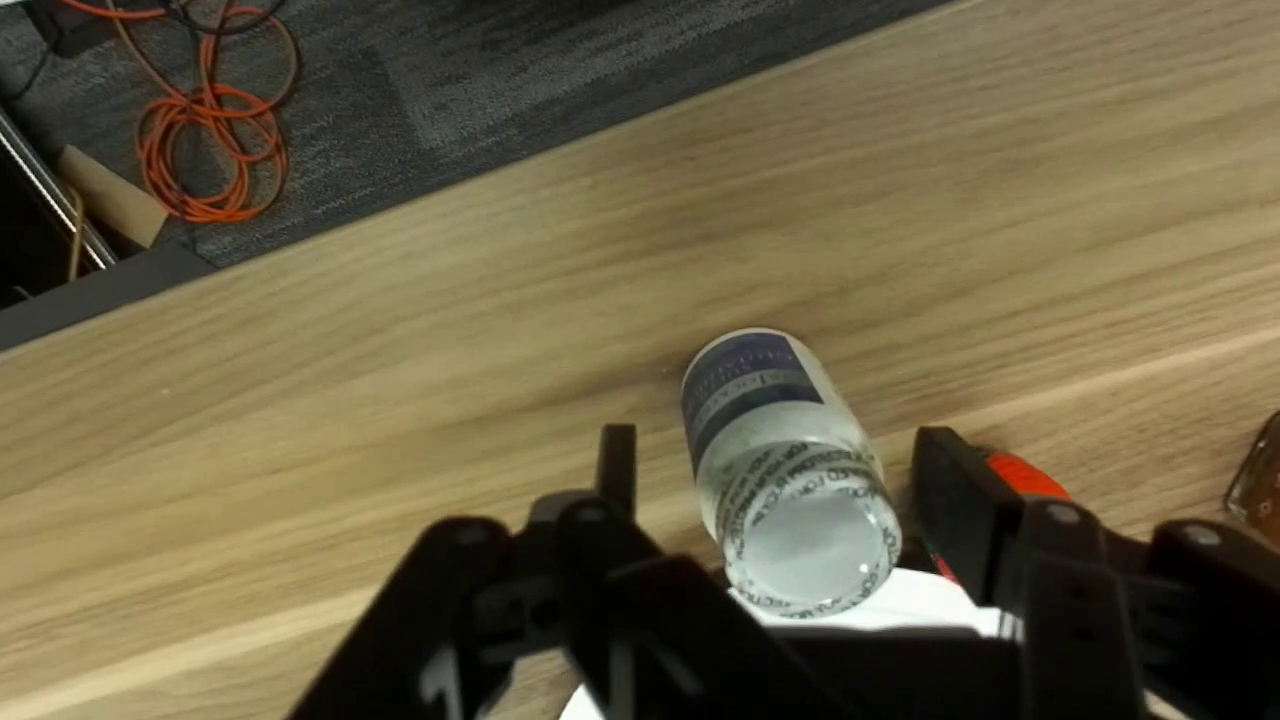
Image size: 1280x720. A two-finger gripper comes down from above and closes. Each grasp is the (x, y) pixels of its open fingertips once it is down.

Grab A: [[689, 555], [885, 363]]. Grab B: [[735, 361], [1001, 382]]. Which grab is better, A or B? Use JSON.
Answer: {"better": "A", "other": "slips"}

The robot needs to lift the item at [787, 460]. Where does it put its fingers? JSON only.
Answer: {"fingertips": [[662, 512], [909, 423]]}

